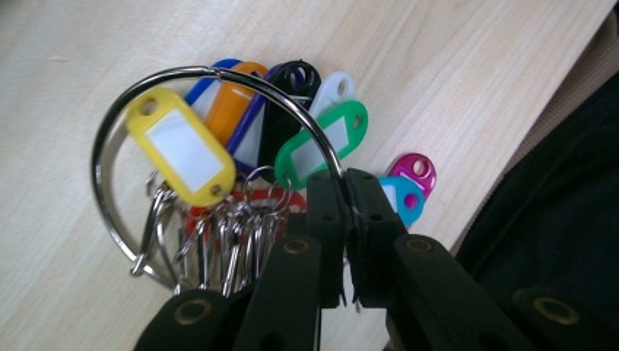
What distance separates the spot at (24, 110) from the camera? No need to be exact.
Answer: 10 cm
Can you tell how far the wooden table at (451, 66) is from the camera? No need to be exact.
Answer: 14 cm
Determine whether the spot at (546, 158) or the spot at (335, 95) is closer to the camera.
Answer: the spot at (335, 95)
